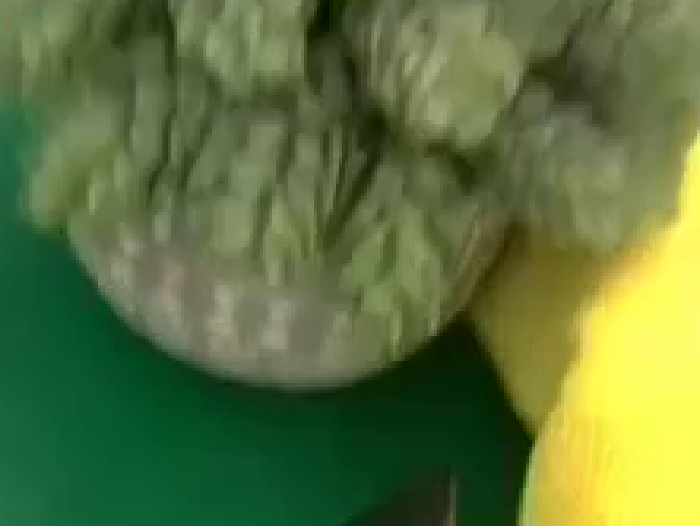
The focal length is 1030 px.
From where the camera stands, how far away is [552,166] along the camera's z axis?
0.15 m

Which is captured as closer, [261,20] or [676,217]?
[261,20]

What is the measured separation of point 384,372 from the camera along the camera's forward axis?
228 millimetres

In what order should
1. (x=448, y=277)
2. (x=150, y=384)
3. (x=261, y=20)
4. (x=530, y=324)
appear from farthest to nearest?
(x=150, y=384)
(x=530, y=324)
(x=448, y=277)
(x=261, y=20)

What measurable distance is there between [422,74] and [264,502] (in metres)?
0.10

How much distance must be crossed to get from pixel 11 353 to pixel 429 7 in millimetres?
119

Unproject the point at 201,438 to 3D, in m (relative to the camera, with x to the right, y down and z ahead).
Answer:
(-0.029, 0.035, 0.206)

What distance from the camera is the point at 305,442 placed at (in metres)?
0.21

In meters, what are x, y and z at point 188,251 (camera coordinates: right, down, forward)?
(-0.027, -0.002, 0.178)

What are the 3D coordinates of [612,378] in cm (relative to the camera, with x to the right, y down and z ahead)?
(4.0, 1.7, 15.1)

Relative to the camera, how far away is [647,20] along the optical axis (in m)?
0.15

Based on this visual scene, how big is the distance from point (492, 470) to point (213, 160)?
0.348 feet

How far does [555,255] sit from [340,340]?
4.3 cm

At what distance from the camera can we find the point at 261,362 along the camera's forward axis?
19.8 centimetres

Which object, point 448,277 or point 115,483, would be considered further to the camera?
point 115,483

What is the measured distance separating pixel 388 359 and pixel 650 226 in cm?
6.5

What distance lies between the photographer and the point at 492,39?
136 mm

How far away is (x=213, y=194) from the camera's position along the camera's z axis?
14.3cm

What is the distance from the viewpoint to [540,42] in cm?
14.5

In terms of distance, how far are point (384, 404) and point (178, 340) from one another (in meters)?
0.05

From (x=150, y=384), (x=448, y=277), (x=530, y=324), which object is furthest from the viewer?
(x=150, y=384)

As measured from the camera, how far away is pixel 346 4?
13.7cm
